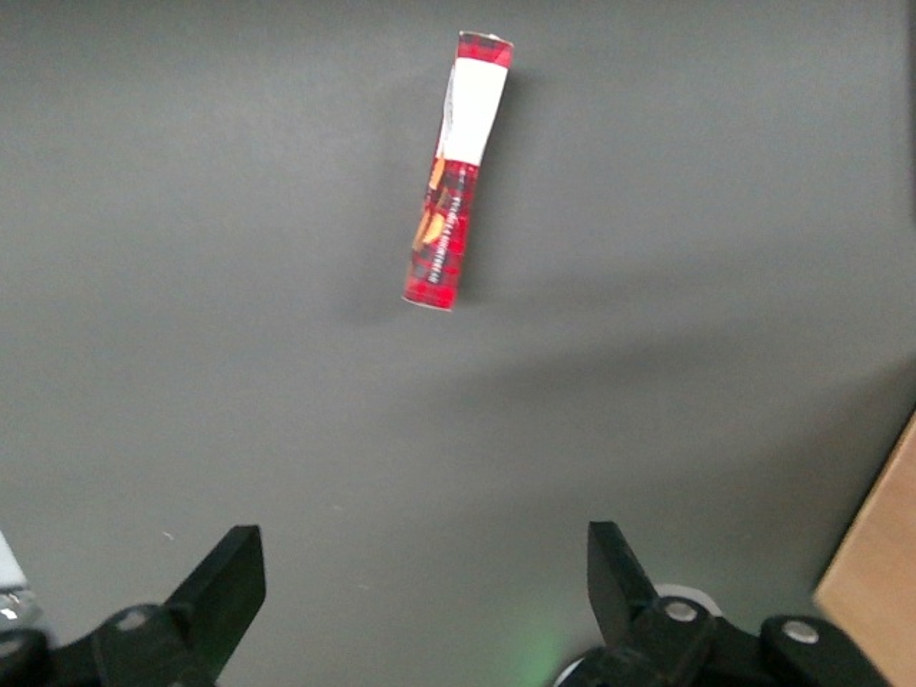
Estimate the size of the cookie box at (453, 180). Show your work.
Physical span ~ 21.0 cm
Endpoints: (424, 307), (488, 35)
Span in pixels = sqrt((488 - 424)**2 + (307 - 35)**2) = 279 px
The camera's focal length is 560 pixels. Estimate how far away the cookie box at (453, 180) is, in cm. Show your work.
Depth = focal length * physical span / span in pixels = 560 * 21.0 / 279 = 42.2 cm
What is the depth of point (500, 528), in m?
0.63
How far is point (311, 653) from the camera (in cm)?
67.8
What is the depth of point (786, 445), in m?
0.60
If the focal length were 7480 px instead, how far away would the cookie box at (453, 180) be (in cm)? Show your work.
Depth = focal length * physical span / span in pixels = 7480 * 21.0 / 279 = 563.0 cm
